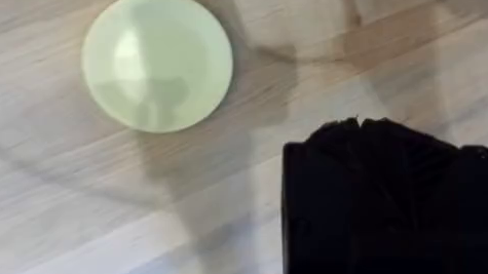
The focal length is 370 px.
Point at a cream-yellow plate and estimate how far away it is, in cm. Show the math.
Location: (157, 62)
Edge pixels: (82, 61), (232, 61)
Size in the image = 232 − 82 = 150 px
Physical size ≈ 11.6 cm
Distance = focal length × physical size ÷ size in the image = 370 × 11.6 ÷ 150 = 28.6 cm
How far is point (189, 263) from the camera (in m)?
0.367
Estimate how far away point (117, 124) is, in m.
0.309
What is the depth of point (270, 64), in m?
0.344
